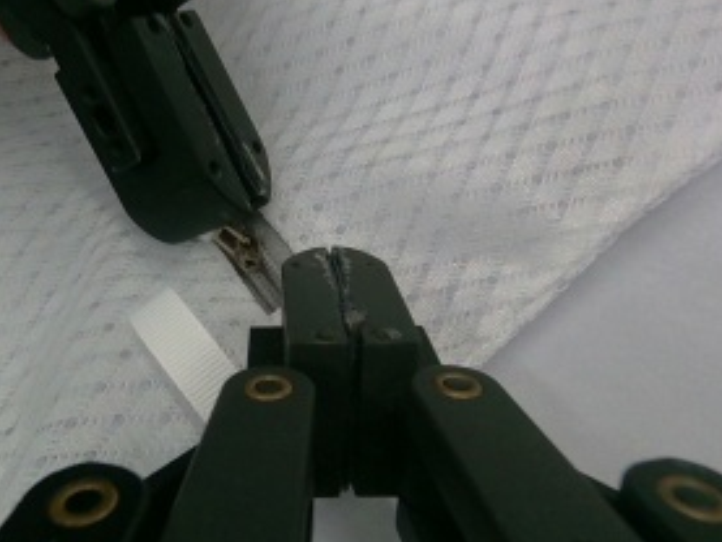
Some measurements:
Q1. which one is more distant the spot at pixel (493, 407) or the spot at pixel (381, 66)
A1. The spot at pixel (381, 66).

Q2. How far away does the spot at pixel (27, 319) sit from the point where this was shot?
A2. 12.0 cm.

Q3. Please report the distance between the lens and the spot at pixel (624, 121).
A3. 13.5 cm.

